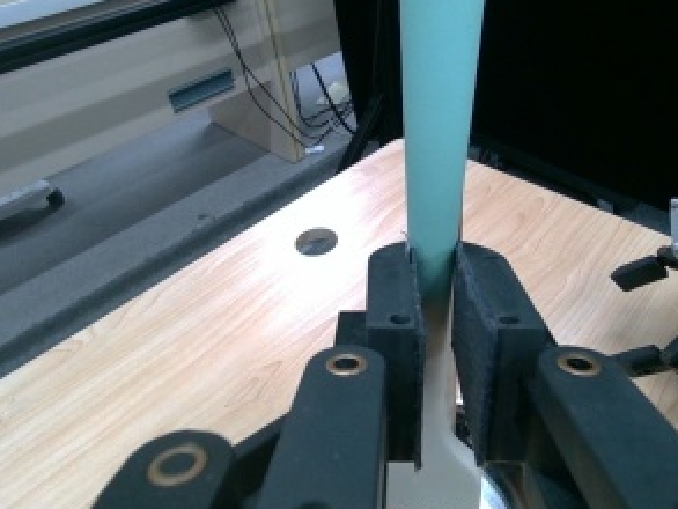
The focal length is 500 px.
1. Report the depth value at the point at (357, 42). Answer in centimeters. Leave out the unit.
136.5
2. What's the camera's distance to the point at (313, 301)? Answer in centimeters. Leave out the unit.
51.6
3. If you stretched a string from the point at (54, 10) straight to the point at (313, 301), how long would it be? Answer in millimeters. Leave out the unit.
1055
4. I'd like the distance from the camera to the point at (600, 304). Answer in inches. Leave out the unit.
18.2
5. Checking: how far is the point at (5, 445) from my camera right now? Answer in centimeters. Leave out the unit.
43.8
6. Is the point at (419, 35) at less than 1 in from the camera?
No.
